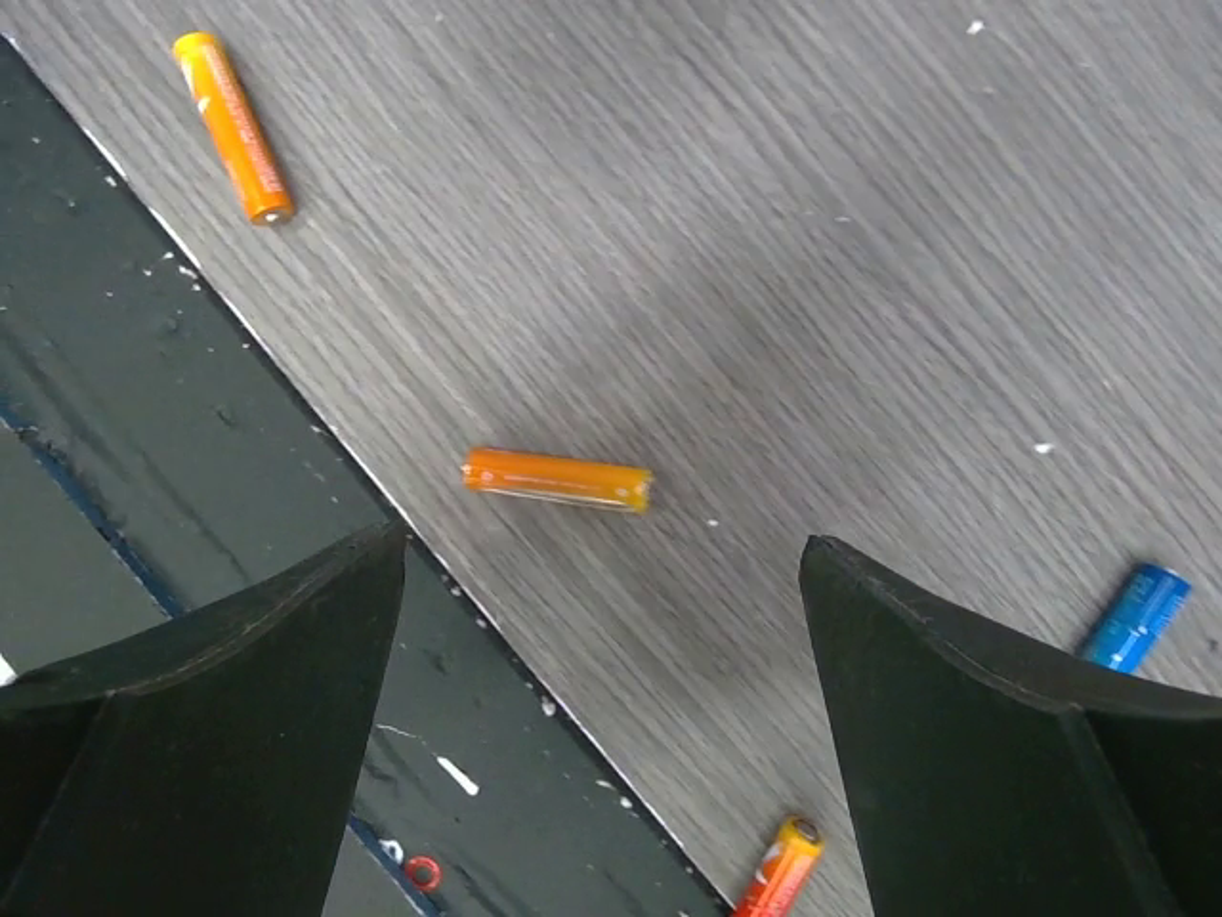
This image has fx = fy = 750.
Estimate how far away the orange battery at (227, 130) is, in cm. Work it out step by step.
Real size ≈ 1.0 cm
Endpoints: (213, 137), (254, 118)
Apparent size = √((254 − 213)² + (137 − 118)²) = 45 px
Distance from the camera = focal length × real size / apparent size = 750 × 1.0 / 45 = 16.7 cm
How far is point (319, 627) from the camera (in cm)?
10.8
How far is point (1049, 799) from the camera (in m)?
0.066
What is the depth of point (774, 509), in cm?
17.5
